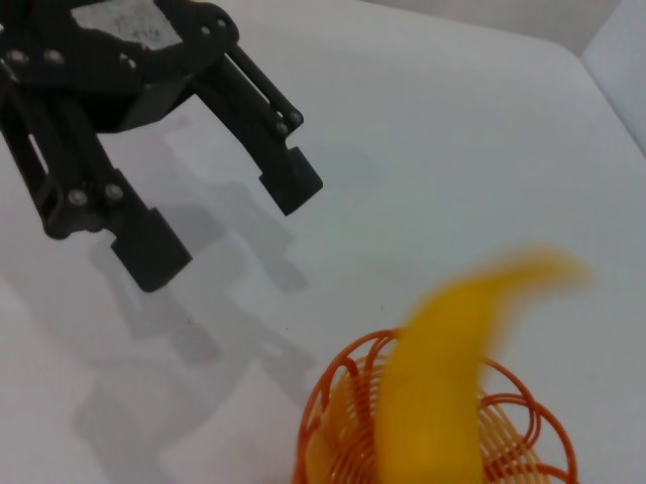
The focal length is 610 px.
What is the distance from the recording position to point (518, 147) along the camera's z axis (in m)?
0.440

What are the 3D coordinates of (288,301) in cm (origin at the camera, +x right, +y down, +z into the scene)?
(-2.0, 2.9, 29.7)

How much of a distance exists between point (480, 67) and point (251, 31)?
0.621 ft

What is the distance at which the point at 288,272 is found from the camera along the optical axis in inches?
12.13

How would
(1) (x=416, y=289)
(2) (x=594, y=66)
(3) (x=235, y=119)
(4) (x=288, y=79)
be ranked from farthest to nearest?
(2) (x=594, y=66), (4) (x=288, y=79), (1) (x=416, y=289), (3) (x=235, y=119)

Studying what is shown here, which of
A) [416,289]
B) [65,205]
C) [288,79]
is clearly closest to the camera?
[65,205]

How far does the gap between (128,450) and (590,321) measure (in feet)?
0.836

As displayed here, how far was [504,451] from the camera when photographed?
24.9cm

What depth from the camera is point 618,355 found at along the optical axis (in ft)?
1.111

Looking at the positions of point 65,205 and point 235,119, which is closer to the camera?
point 65,205

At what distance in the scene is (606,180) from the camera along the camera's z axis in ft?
1.465

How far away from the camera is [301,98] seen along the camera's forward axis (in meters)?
0.403

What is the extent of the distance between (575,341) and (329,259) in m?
0.142

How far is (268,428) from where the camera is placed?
254mm

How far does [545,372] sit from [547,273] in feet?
0.234

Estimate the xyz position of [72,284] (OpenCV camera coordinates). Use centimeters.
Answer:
(-11.2, 1.8, 26.9)

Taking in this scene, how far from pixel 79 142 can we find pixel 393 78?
1.088 feet

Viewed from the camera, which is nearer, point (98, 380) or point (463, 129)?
point (98, 380)

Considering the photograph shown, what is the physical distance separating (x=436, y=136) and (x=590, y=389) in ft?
0.626

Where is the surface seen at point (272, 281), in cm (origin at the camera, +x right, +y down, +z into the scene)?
(-2.8, 1.9, 30.1)

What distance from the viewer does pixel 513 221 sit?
0.386 m

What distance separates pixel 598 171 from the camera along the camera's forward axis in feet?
1.477

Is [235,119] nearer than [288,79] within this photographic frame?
Yes
